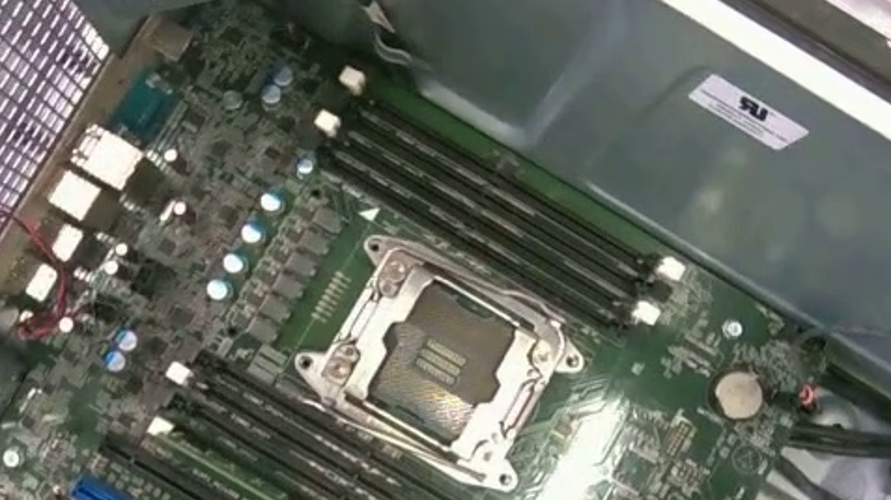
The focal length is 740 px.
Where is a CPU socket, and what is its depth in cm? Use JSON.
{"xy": [441, 362], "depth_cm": 30.2}
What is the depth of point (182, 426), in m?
0.30
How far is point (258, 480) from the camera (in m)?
0.28
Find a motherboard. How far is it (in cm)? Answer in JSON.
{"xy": [367, 359], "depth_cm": 29.6}
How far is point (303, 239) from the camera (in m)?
0.30
